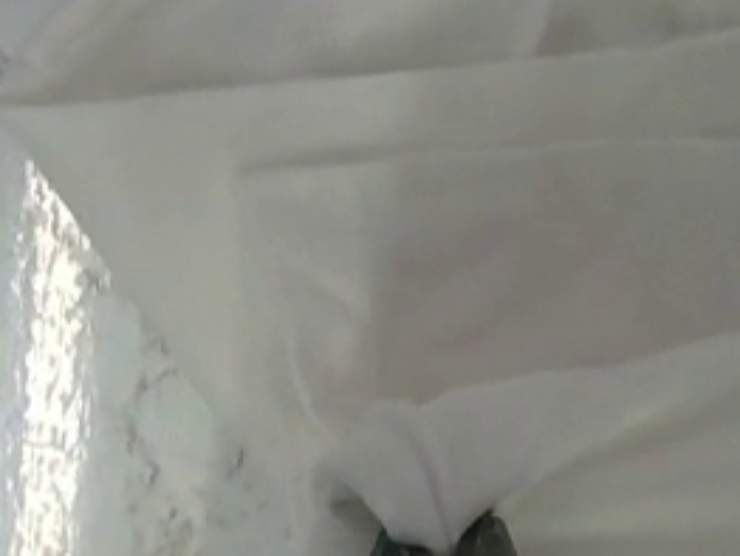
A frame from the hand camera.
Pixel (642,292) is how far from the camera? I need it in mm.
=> 212 mm.
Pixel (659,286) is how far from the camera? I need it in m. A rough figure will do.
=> 0.21 m.
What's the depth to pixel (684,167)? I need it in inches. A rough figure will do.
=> 8 in.
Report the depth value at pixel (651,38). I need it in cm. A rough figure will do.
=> 21 cm.
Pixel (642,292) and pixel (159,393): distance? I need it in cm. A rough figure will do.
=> 10 cm.
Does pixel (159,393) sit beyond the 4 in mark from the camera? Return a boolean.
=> True
